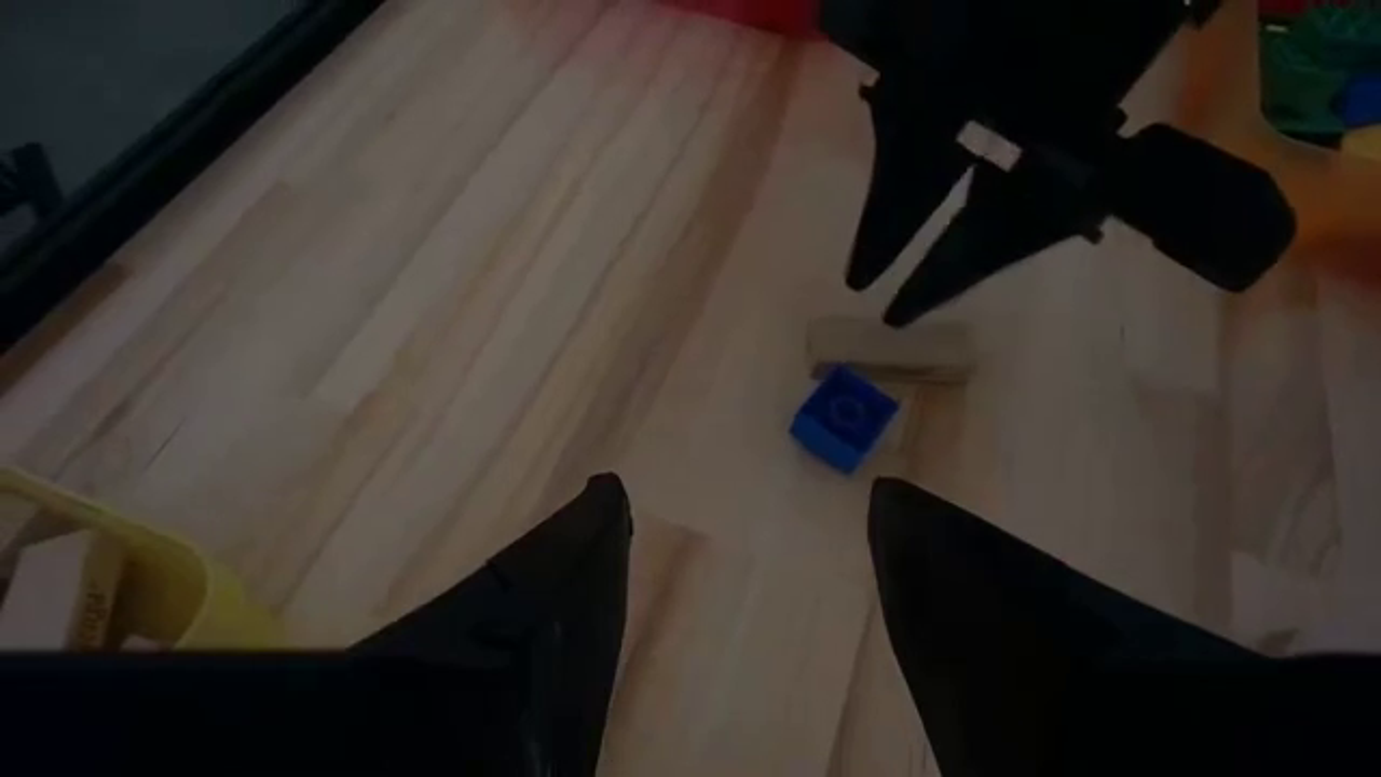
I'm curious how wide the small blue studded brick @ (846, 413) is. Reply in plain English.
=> Something like 3.2 centimeters.
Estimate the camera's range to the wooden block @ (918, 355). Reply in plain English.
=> The depth is 33.2 centimeters.
